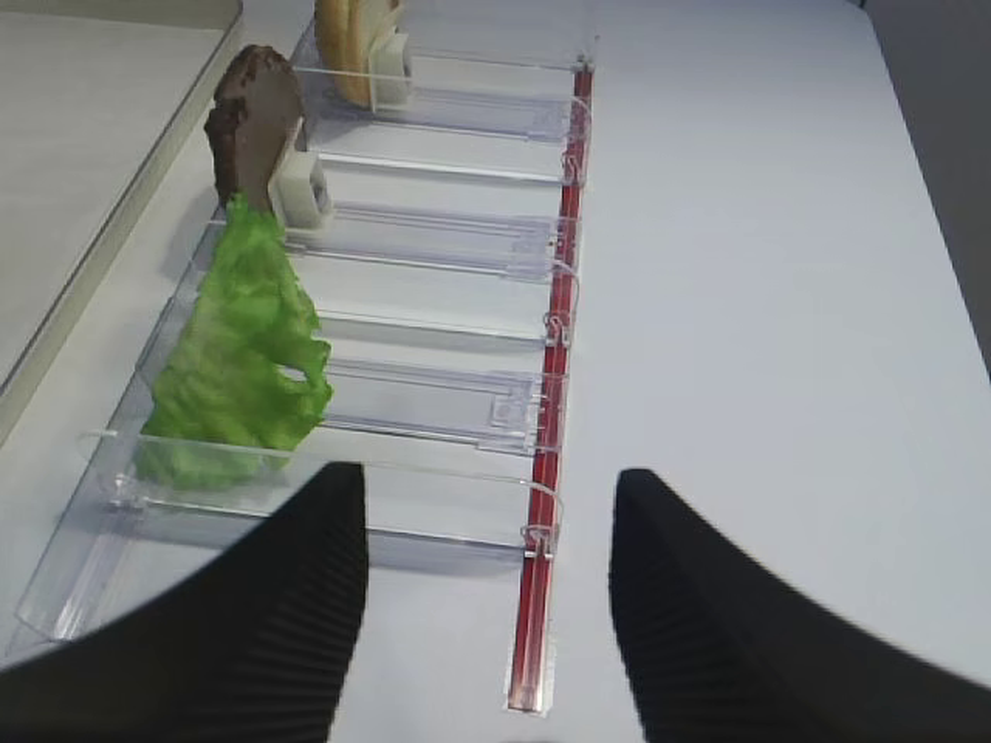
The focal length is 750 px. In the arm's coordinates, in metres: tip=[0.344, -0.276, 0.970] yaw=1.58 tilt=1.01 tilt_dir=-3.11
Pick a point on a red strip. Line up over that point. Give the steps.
Red strip: at (545, 463)
Where the gripper would land: (511, 718)
Offset right in the image ≈ 0.016 m
Offset up in the image ≈ 0.098 m
Image right, in the arm's axes = (cos(yaw), sin(yaw)) = (cos(1.58), sin(1.58)) = (-0.009, 1.000)
Image up, in the arm's axes = (-sin(yaw), cos(yaw)) = (-1.000, -0.009)
Move = offset right × image right + offset up × image up = 0.016 × (-0.009, 1.000) + 0.098 × (-1.000, -0.009) = (-0.098, 0.015) m
Goal = tip + move = (0.344, -0.276) + (-0.098, 0.015) = (0.246, -0.261) m
Distance to move = √((-0.098)² + 0.015²) = 0.099 m
Lined up to begin with (within 0.02 m)? 0.099 ≥ 0.02, so no
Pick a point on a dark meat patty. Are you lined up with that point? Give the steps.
Dark meat patty: at (253, 132)
Where the gripper would land: (511, 718)
Offset right in the image ≈ -0.110 m
Offset up in the image ≈ 0.221 m
Image right, in the arm's axes = (cos(yaw), sin(yaw)) = (cos(1.58), sin(1.58)) = (-0.009, 1.000)
Image up, in the arm's axes = (-sin(yaw), cos(yaw)) = (-1.000, -0.009)
Move = offset right × image right + offset up × image up = -0.110 × (-0.009, 1.000) + 0.221 × (-1.000, -0.009) = (-0.220, -0.112) m
Goal = tip + move = (0.344, -0.276) + (-0.220, -0.112) = (0.124, -0.388) m
Distance to move = √((-0.220)² + (-0.112)²) = 0.247 m
Lined up (within 0.02 m)? 0.247 ≥ 0.02, so no
